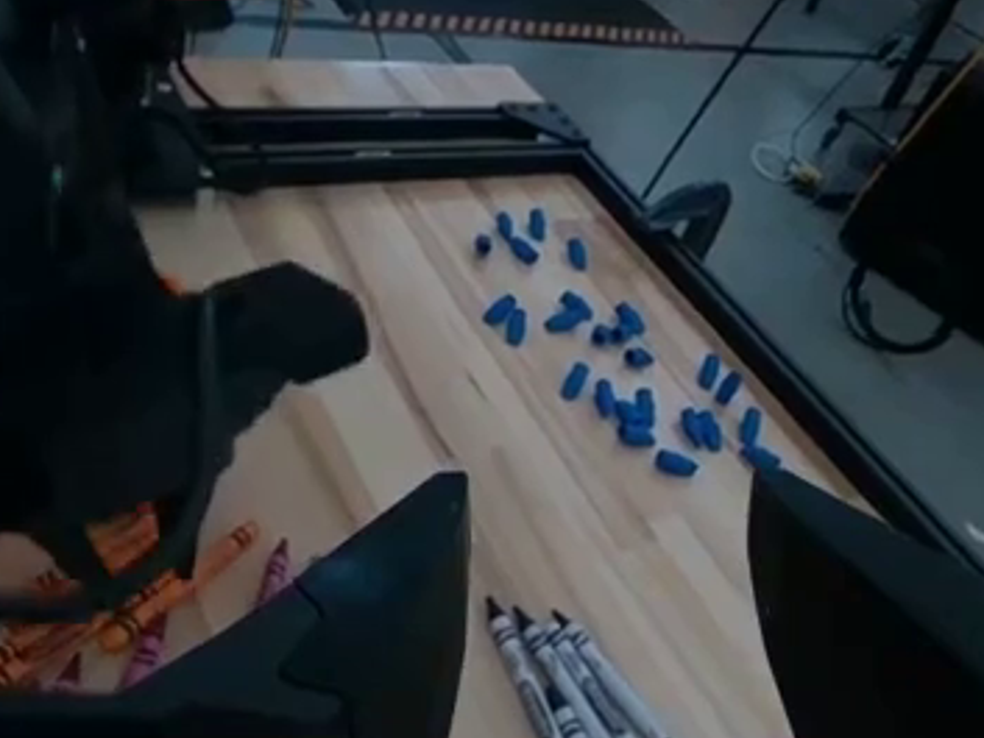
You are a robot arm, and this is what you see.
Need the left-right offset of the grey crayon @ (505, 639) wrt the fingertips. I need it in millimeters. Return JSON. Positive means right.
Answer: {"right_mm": -19}
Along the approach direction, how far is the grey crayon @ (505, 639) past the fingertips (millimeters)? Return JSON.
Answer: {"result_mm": 240}
